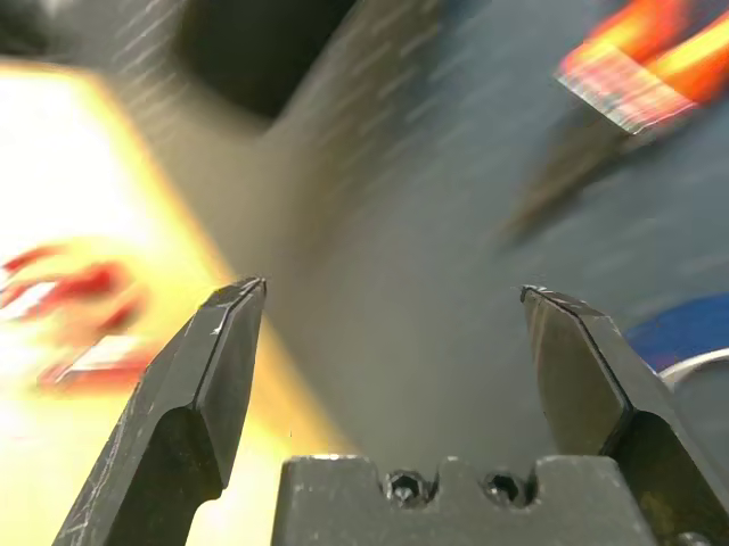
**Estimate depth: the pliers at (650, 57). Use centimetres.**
around 16.1 centimetres

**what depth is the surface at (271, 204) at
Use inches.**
around 13.4 inches

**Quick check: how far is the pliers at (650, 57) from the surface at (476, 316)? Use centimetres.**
around 13.9 centimetres

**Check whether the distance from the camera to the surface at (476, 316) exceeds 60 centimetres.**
no

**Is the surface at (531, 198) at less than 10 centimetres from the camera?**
no

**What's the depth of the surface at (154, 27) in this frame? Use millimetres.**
around 405 millimetres

